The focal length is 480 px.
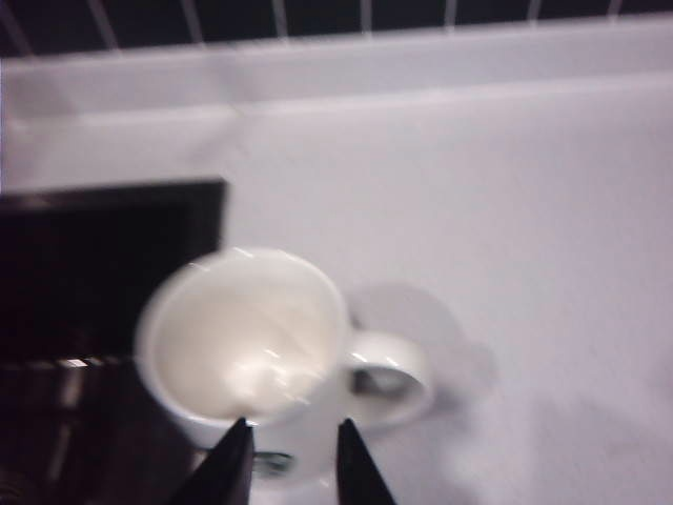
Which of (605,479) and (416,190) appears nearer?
(605,479)

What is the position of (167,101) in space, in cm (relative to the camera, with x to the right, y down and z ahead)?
(-16.9, -14.5, 46.5)

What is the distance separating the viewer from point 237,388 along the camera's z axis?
24.5 cm

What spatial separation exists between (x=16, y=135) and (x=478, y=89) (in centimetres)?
45.0

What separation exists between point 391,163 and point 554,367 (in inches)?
8.31

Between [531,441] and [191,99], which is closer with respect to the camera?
[531,441]

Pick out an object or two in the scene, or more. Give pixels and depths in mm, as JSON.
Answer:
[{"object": "mug", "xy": [253, 346], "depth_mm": 246}, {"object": "sink", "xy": [104, 275], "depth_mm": 431}]

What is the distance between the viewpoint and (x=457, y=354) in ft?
0.944

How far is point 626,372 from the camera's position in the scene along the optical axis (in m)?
0.276

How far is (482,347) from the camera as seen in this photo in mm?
290

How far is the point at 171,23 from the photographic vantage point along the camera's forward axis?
1.399ft

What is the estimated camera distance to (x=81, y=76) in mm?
443

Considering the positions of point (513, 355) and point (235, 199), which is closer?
point (513, 355)

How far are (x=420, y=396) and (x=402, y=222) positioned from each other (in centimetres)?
16.6

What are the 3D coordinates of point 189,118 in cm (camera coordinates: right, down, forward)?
(-14.9, -13.0, 46.9)

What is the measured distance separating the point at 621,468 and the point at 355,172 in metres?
0.274

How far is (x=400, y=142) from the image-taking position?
432mm

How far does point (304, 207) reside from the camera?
1.243ft
